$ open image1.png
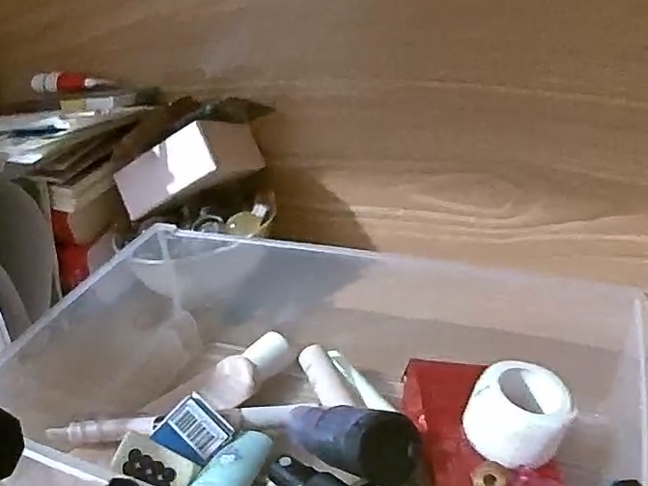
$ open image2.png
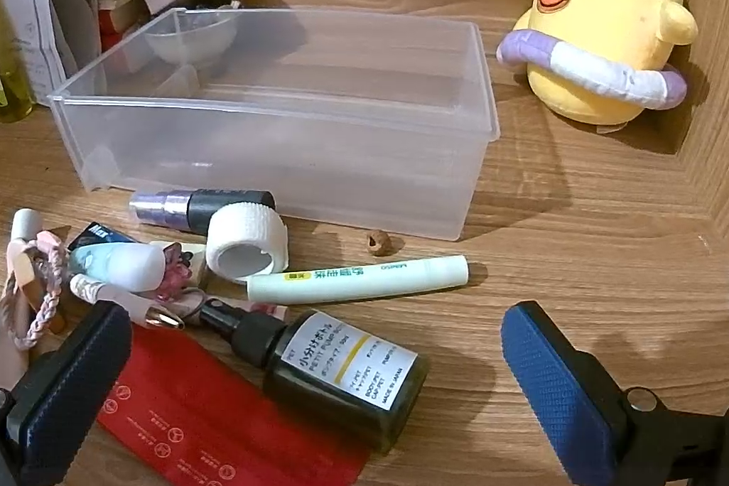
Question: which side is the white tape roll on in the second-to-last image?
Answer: right

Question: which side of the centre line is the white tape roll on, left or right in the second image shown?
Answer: left

